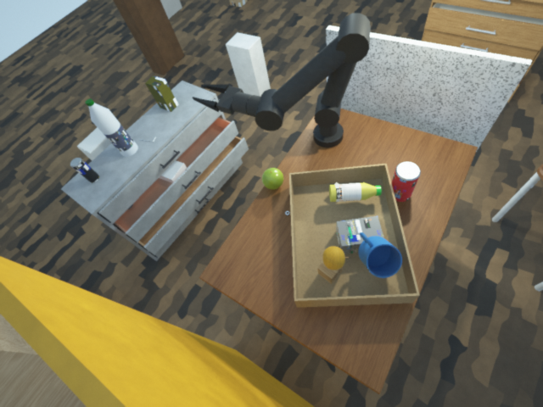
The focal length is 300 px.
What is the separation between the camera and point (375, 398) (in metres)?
1.35

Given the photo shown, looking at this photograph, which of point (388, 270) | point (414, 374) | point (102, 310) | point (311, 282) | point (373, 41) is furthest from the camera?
point (414, 374)

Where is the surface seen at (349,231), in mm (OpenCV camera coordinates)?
(218, 79, 847)

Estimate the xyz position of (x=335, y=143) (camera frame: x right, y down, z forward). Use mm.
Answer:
(227, -212, 1080)

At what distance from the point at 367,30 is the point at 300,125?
4.961ft

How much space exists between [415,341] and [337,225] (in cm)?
95.4

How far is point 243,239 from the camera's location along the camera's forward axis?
964mm

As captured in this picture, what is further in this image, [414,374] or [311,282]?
[414,374]

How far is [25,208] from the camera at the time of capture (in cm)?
229.1

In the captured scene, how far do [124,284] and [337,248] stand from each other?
152.9cm

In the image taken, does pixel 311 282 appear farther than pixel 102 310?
Yes

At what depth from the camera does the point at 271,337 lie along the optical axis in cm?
154.4

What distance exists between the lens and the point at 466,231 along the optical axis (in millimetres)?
1658

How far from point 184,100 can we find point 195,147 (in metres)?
0.27

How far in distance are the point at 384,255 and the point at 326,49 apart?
0.57m

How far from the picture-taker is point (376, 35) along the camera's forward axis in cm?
95.8

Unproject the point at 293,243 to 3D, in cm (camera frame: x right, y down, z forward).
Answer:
(6.0, 11.2, 84.8)

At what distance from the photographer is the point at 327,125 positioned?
1.01 m

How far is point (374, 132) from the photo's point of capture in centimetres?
109.8

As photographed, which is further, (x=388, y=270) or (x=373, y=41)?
(x=373, y=41)

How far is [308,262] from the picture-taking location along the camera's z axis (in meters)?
0.89

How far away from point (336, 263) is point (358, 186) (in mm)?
255

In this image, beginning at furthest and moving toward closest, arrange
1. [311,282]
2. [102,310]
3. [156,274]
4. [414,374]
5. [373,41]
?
[156,274], [414,374], [373,41], [311,282], [102,310]
